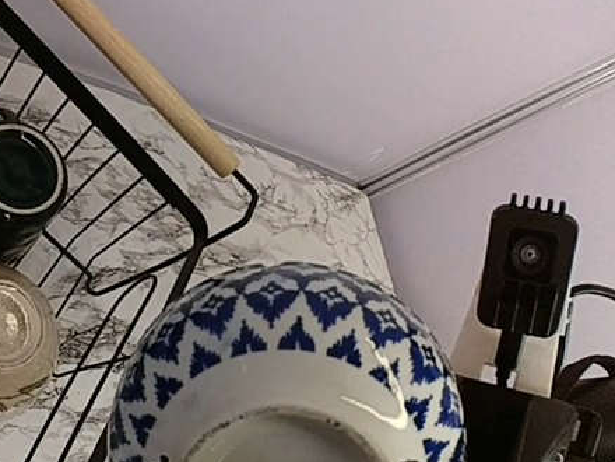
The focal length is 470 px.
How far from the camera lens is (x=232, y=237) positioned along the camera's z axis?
1.956ft

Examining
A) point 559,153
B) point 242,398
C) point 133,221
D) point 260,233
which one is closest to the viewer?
point 242,398

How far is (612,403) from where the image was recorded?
0.215 metres

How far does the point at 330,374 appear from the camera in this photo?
0.094 meters

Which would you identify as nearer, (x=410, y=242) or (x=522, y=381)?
(x=522, y=381)

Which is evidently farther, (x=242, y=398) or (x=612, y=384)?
(x=612, y=384)

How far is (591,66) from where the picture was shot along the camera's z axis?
739 millimetres

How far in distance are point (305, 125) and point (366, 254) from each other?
0.276 m

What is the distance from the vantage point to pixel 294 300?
0.339 ft

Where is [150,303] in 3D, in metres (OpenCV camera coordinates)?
(-0.158, 0.072, 0.452)

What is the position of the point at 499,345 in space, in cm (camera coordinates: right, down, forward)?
(8.3, 4.8, 18.7)

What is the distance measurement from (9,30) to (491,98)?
768 mm

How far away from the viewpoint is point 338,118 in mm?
748

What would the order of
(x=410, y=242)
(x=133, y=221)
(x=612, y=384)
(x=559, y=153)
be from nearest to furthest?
(x=612, y=384) → (x=133, y=221) → (x=559, y=153) → (x=410, y=242)

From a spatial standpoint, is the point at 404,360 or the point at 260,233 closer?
the point at 404,360

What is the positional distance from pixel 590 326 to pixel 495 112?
0.433 m

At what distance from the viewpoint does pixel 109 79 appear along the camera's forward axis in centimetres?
51.3

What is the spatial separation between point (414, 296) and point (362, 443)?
87.7 centimetres

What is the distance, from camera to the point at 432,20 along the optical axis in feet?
1.867

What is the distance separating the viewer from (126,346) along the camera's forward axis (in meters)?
0.410

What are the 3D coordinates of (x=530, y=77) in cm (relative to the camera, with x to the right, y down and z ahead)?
(39.8, -27.1, 74.9)

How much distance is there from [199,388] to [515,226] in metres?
0.136

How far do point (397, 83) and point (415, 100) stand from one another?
0.072 m
